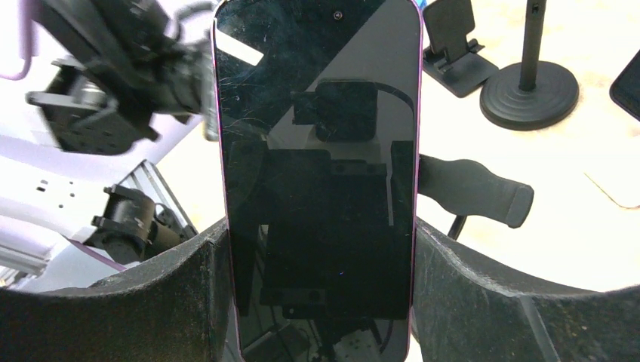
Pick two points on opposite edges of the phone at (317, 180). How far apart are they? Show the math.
True size ≈ 6.8 cm
Edges: (224, 180), (416, 180)
Apparent size = 416 - 224 = 192 px
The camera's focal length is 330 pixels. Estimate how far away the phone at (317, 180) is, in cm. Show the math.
Distance = focal length * true size / apparent size = 330 * 6.8 / 192 = 11.7 cm
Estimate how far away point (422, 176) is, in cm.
21.6
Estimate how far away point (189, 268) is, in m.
0.090
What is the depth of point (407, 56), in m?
0.107
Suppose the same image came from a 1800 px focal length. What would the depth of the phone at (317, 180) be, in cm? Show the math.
Distance = focal length * true size / apparent size = 1800 * 6.8 / 192 = 63.8 cm
